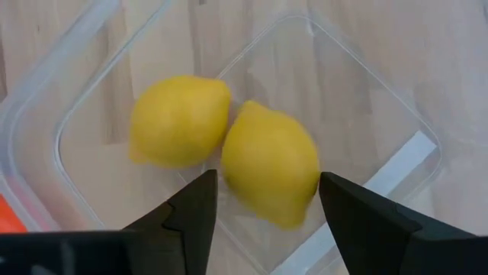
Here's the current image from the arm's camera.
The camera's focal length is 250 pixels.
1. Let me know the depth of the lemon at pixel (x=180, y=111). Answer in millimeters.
The distance from the camera to the lemon at pixel (x=180, y=111) is 109 mm.
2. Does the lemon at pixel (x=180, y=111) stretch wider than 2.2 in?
No
